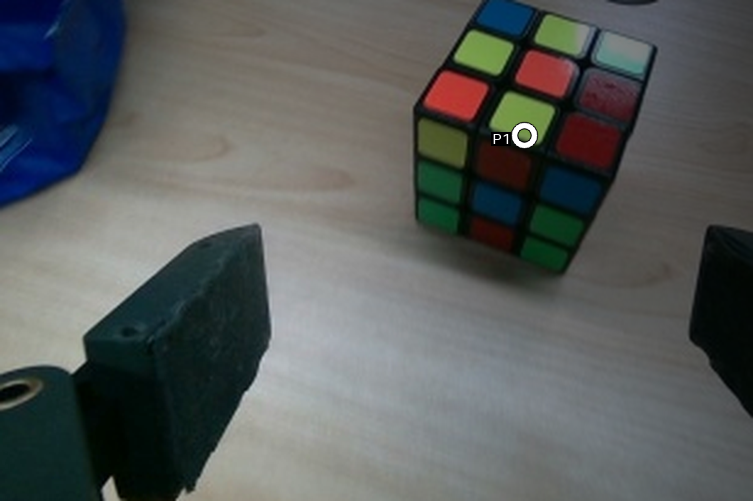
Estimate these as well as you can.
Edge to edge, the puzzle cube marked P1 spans 2.2 inches.
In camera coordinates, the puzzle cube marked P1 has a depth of 5.7 inches.
